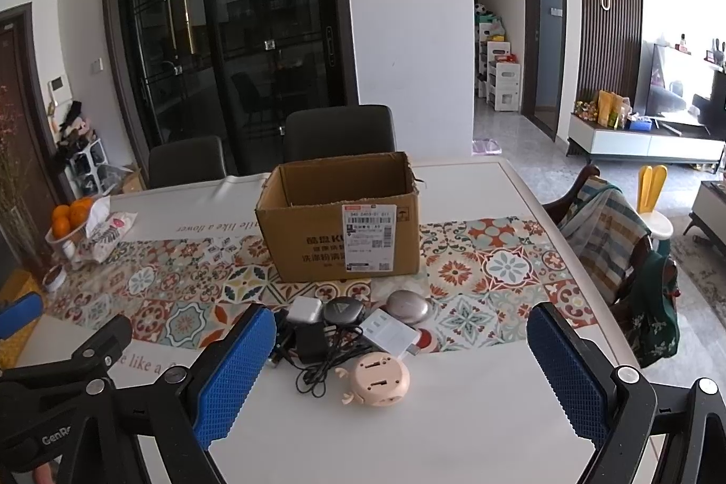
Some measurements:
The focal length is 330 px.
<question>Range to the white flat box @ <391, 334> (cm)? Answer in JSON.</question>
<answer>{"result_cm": 41.3}</answer>
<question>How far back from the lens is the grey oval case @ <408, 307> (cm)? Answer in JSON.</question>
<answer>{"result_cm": 43.7}</answer>
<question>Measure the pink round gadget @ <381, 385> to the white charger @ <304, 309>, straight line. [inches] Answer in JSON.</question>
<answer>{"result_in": 6.5}</answer>
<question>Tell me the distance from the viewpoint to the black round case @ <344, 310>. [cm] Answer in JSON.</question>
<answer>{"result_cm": 43.6}</answer>
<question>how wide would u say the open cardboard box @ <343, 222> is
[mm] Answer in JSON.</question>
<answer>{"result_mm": 232}</answer>
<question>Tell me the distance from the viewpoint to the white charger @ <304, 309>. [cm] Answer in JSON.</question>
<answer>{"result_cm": 43.9}</answer>
